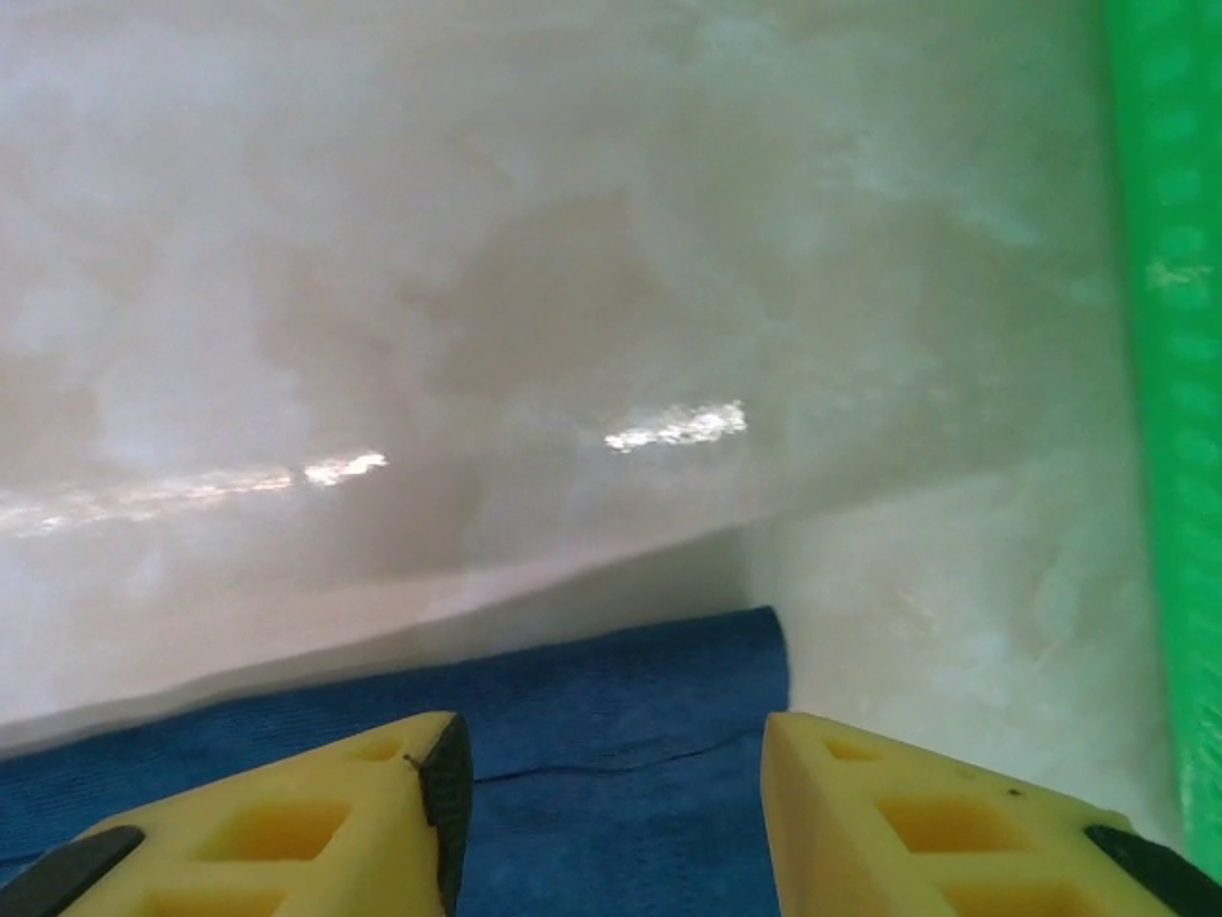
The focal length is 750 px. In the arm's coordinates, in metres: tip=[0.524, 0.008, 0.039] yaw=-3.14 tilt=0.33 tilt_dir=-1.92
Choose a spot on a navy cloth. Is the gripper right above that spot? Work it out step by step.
Navy cloth: pixel (617, 744)
Going straight down, the gripper lands at: (596, 673)
Gap right in the picture: about 0.004 m
Gap up in the picture: about -0.012 m
Picture right, in the arm's axes = (cos(yaw), sin(yaw)) = (cos(-3.14), sin(-3.14)) = (-1.000, -0.002)
Picture up, in the arm's axes = (-sin(yaw), cos(yaw)) = (0.002, -1.000)
Move = gap right * picture right + gap up * picture up = 0.004 * (-1.000, -0.002) + (-0.012) * (0.002, -1.000) = (-0.004, 0.012) m
Target = tip + move = (0.524, 0.008) + (-0.004, 0.012) = (0.520, 0.020) m
Length of the move = sqrt((-0.004)^2 + 0.012^2) = 0.013 m
Lined up (within 0.02 m)? 0.013 < 0.02, so yes
